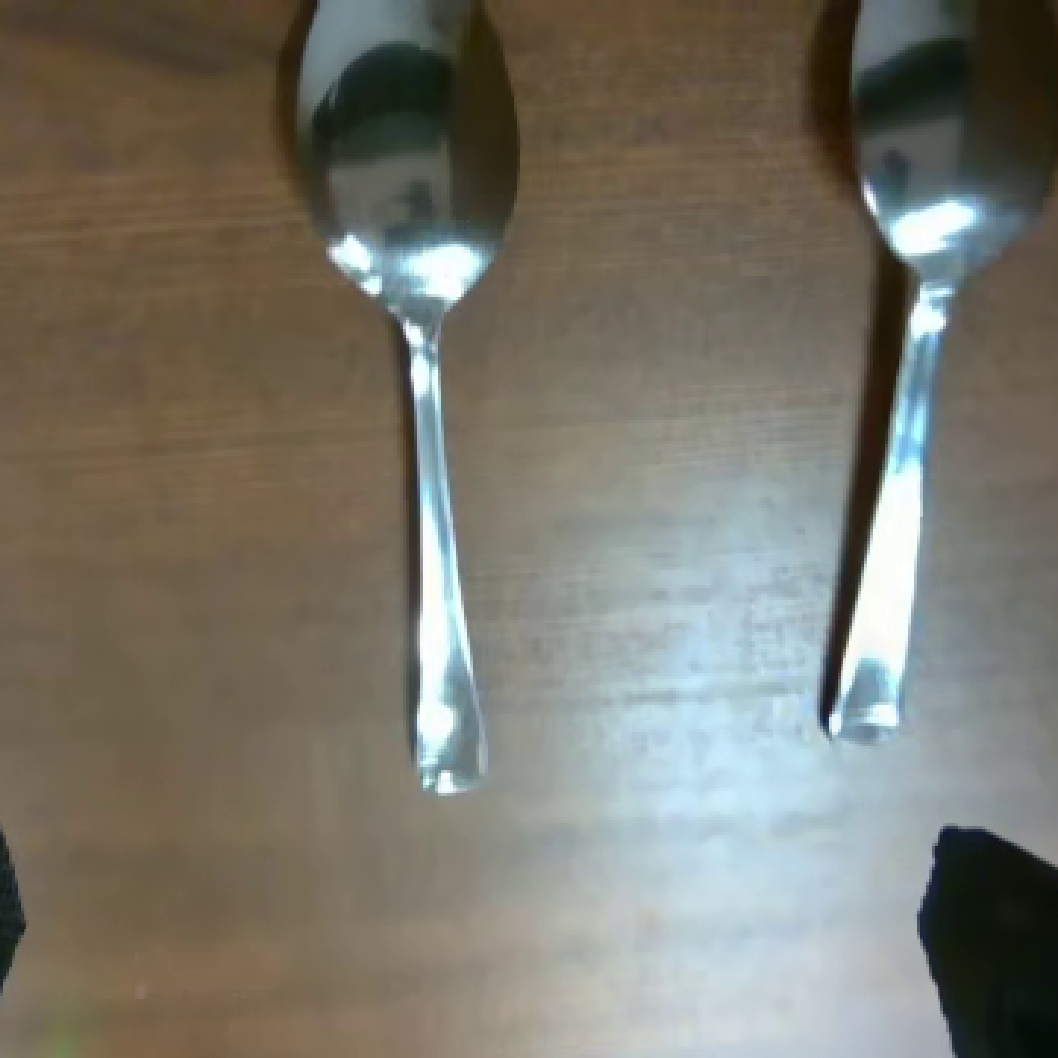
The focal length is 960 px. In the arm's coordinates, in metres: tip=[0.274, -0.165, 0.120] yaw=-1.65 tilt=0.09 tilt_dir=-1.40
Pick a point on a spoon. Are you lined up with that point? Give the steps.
Spoon: at (959, 69)
Going straight down, the gripper lands at: (411, 456)
Gap right in the image ≈ 0.105 m
Gap up in the image ≈ 0.079 m
Image right, in the arm's axes = (cos(yaw), sin(yaw)) = (cos(-1.65), sin(-1.65)) = (-0.079, -0.997)
Image up, in the arm's axes = (-sin(yaw), cos(yaw)) = (0.997, -0.079)
Move = gap right × image right + gap up × image up = 0.105 × (-0.079, -0.997) + 0.079 × (0.997, -0.079) = (0.070, -0.111) m
Target = tip + move = (0.274, -0.165) + (0.070, -0.111) = (0.344, -0.276) m
Length of the move = √(0.070² + (-0.111)²) = 0.131 m
Lined up (within 0.02 m)? 0.131 ≥ 0.02, so no
